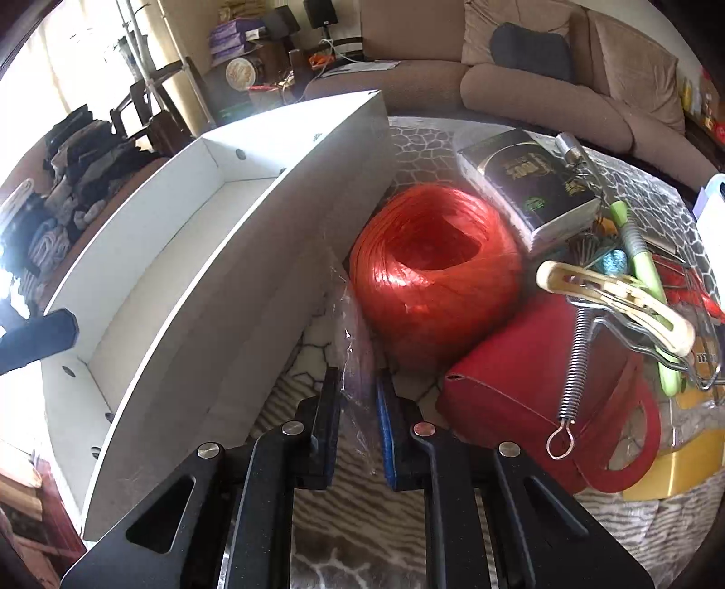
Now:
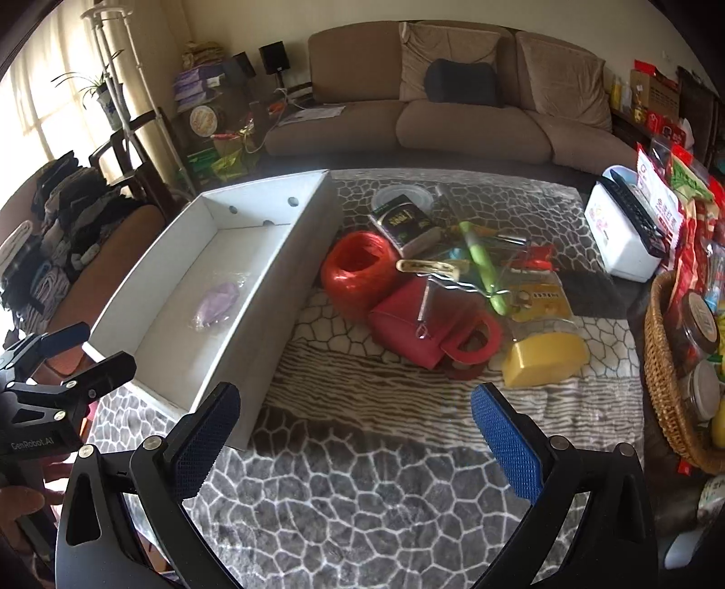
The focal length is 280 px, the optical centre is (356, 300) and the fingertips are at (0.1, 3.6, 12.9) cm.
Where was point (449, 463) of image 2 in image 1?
out of view
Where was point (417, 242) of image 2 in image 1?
[561, 222]
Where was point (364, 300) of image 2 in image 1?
[440, 344]
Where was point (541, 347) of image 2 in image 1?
[698, 458]
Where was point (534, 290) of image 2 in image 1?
[697, 348]
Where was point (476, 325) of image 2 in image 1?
[629, 419]
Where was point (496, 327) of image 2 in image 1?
[656, 421]
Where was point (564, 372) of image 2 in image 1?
out of view
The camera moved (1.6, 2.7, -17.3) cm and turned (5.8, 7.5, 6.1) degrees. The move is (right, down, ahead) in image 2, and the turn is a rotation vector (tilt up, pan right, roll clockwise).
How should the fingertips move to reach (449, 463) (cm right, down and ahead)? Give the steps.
Match in image 1: out of view, so can't triangulate
Depth ≈ 22.9 cm
Right of the camera ≈ 9.1 cm
Down from the camera ≈ 15.9 cm
From the fingertips = (right, down, depth) − fingertips = (9.1, 15.9, 22.9) − (0.1, 3.6, 12.9) = (9.0, 12.3, 10.0) cm
Between the fingers? no
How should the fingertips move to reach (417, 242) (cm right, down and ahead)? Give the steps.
Match in image 1: (561, 222)
Lens distortion: too large to triangulate
Depth ≈ 29.2 cm
Right of the camera ≈ 6.6 cm
Down from the camera ≈ -6.3 cm
From the fingertips = (right, down, depth) − fingertips = (6.6, -6.3, 29.2) − (0.1, 3.6, 12.9) = (6.5, -9.9, 16.3) cm
Between the fingers? no
